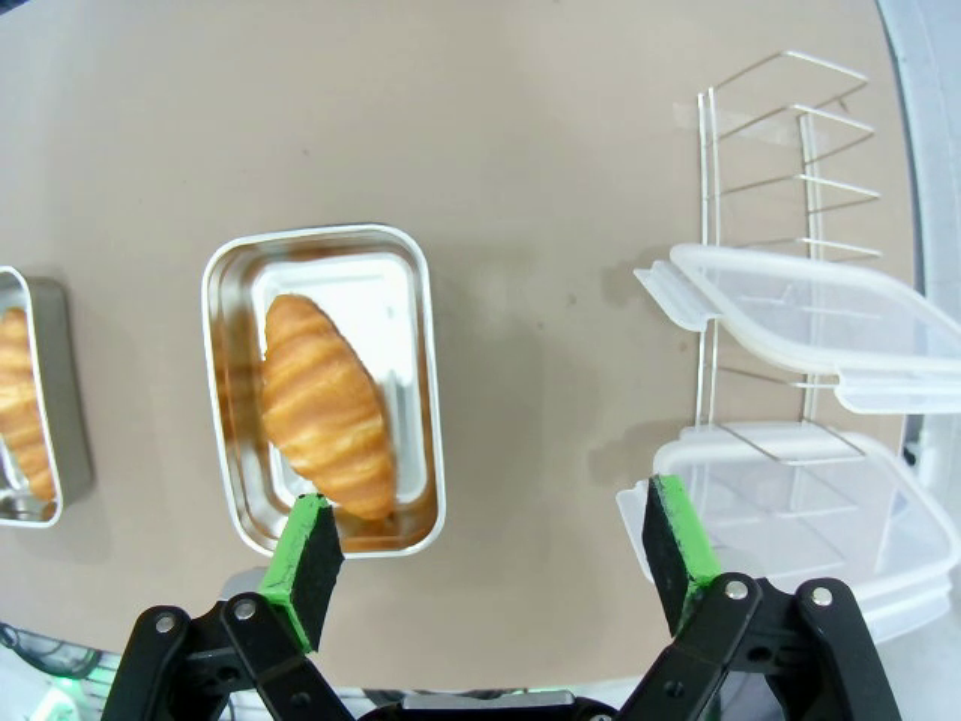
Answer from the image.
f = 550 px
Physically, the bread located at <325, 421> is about 13.1 cm in length.
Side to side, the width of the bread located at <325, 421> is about 7.0 cm.
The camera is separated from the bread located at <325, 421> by 29.6 cm.
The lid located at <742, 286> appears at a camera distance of 26.6 cm.
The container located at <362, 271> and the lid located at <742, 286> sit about 22.1 cm from each other.
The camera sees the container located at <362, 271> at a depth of 32.6 cm.
